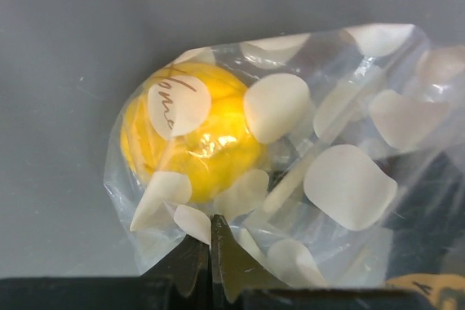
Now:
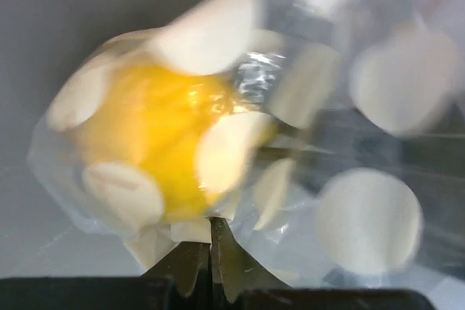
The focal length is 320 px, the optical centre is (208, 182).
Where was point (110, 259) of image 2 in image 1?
hidden
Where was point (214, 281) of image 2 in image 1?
on the gripper
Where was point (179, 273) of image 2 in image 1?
on the gripper
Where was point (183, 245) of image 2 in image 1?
on the gripper
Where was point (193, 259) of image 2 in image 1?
on the gripper
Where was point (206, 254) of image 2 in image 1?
on the gripper
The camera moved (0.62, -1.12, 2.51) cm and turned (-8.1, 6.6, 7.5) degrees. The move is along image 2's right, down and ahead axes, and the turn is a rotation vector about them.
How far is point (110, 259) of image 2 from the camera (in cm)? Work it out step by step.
In image 1: hidden, so can't triangulate
Depth ≈ 17.5 cm
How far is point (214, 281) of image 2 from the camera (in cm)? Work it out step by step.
In image 1: it moves with the camera, so can't triangulate
Depth ≈ 8.0 cm
